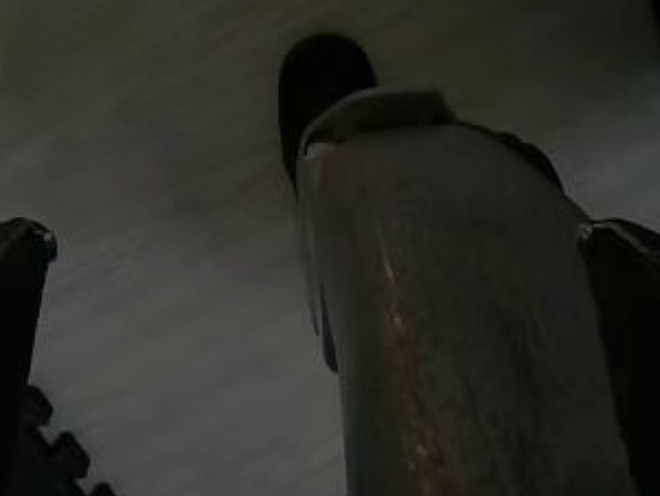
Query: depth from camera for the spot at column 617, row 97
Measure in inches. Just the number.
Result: 24.4
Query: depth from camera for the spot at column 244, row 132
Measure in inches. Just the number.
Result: 24.2
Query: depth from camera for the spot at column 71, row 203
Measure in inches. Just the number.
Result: 24.5
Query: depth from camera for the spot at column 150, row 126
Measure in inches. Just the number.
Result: 24.0
